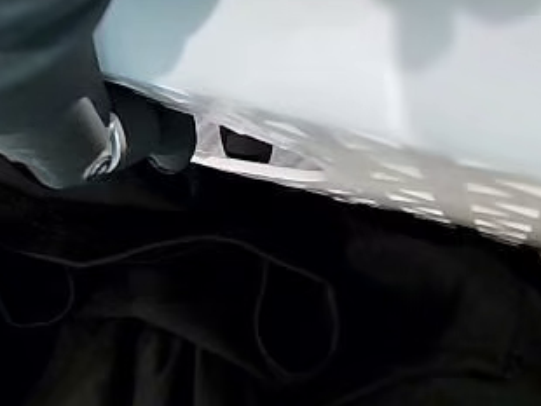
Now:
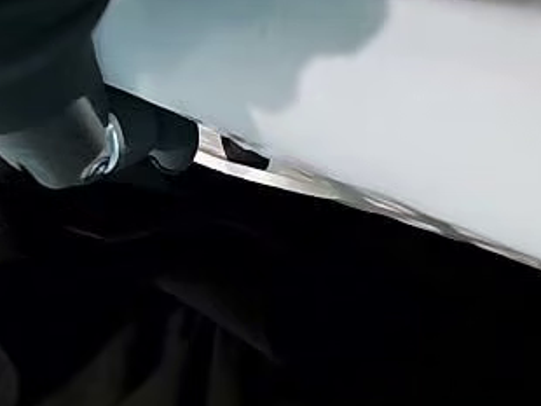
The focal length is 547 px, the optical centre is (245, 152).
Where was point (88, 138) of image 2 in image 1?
on the gripper
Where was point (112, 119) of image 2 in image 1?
on the gripper
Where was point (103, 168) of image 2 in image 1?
on the gripper
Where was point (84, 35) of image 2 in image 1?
on the gripper
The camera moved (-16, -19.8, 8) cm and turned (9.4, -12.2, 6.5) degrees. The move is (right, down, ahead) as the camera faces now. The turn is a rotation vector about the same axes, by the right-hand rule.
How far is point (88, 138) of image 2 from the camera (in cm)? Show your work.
Match in image 1: it moves with the camera, so can't triangulate
Depth ≈ 9.7 cm
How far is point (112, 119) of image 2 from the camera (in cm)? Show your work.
Match in image 1: it moves with the camera, so can't triangulate
Depth ≈ 10.3 cm
